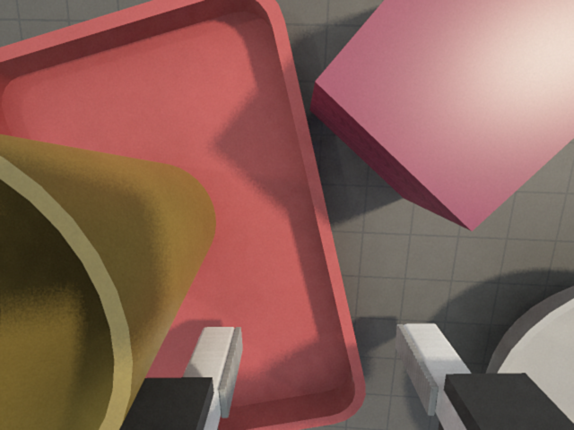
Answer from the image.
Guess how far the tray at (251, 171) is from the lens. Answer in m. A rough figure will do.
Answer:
0.13 m
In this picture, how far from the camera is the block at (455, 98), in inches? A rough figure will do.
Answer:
3 in
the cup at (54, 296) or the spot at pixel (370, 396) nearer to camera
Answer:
The cup at (54, 296)
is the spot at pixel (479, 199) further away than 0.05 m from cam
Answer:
Yes
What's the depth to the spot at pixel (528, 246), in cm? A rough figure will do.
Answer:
14 cm
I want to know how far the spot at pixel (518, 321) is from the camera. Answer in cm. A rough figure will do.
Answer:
12 cm
